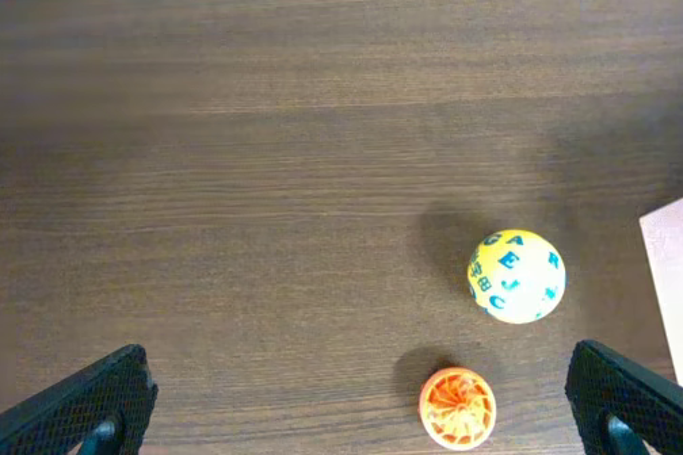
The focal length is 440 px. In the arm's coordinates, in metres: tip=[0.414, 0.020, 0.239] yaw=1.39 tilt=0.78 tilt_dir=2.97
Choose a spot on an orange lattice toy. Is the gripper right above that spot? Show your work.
Orange lattice toy: pixel (458, 400)
Where the gripper would land: (369, 362)
Gap right in the image ~ 0.060 m
Gap up in the image ~ -0.024 m
Image right, in the arm's axes = (cos(yaw), sin(yaw)) = (cos(1.39), sin(1.39)) = (0.180, 0.984)
Image up, in the arm's axes = (-sin(yaw), cos(yaw)) = (-0.984, 0.180)
Move = gap right * image right + gap up * image up = 0.060 * (0.180, 0.984) + (-0.024) * (-0.984, 0.180) = (0.034, 0.055) m
Goal = tip + move = (0.414, 0.020) + (0.034, 0.055) = (0.448, 0.075) m
Length of the move = sqrt(0.034**2 + 0.055**2) = 0.065 m
Lined up (within 0.02 m)? 0.065 >= 0.02, so no
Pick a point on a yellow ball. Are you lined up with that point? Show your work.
Yellow ball: pixel (518, 276)
Where the gripper would land: (369, 362)
Gap right in the image ~ 0.098 m
Gap up in the image ~ 0.054 m
Image right, in the arm's axes = (cos(yaw), sin(yaw)) = (cos(1.39), sin(1.39)) = (0.180, 0.984)
Image up, in the arm's axes = (-sin(yaw), cos(yaw)) = (-0.984, 0.180)
Move = gap right * image right + gap up * image up = 0.098 * (0.180, 0.984) + 0.054 * (-0.984, 0.180) = (-0.035, 0.106) m
Goal = tip + move = (0.414, 0.020) + (-0.035, 0.106) = (0.379, 0.126) m
Length of the move = sqrt((-0.035)**2 + 0.106**2) = 0.112 m
Lined up (within 0.02 m)? 0.112 >= 0.02, so no
